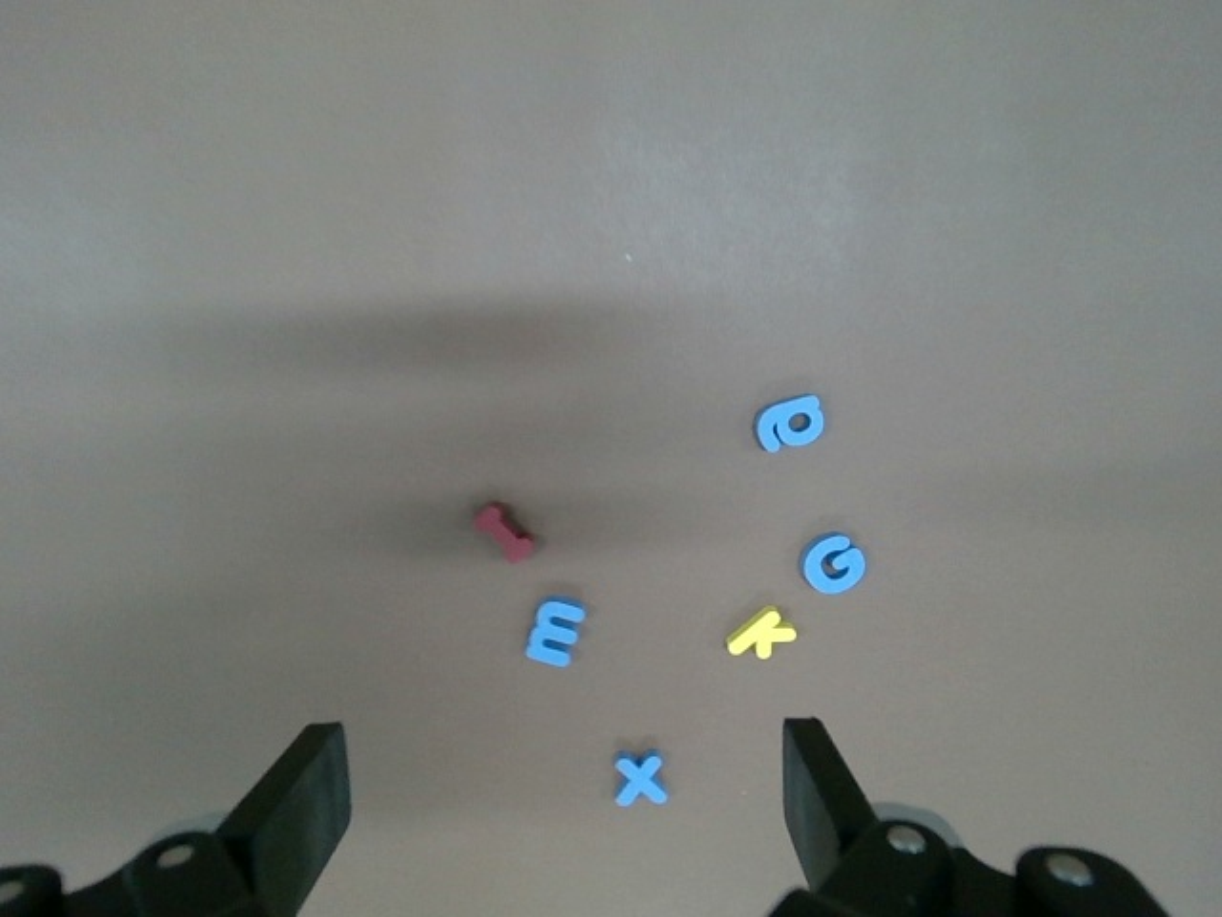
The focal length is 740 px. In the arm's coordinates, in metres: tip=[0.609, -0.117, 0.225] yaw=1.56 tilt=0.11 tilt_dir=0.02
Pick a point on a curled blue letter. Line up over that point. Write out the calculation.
Curled blue letter: pixel (833, 553)
Going straight down, the gripper lands at: (588, 478)
Gap right in the image ≈ 0.131 m
Gap up in the image ≈ -0.044 m
Image right, in the arm's axes = (cos(yaw), sin(yaw)) = (cos(1.56), sin(1.56)) = (0.011, 1.000)
Image up, in the arm's axes = (-sin(yaw), cos(yaw)) = (-1.000, 0.011)
Move = gap right * image right + gap up * image up = 0.131 * (0.011, 1.000) + (-0.044) * (-1.000, 0.011) = (0.045, 0.131) m
Target = tip + move = (0.609, -0.117) + (0.045, 0.131) = (0.654, 0.014) m
Distance to move = sqrt(0.045^2 + 0.131^2) = 0.139 m
Lined up before moving (within 0.02 m)? 0.139 >= 0.02, so no
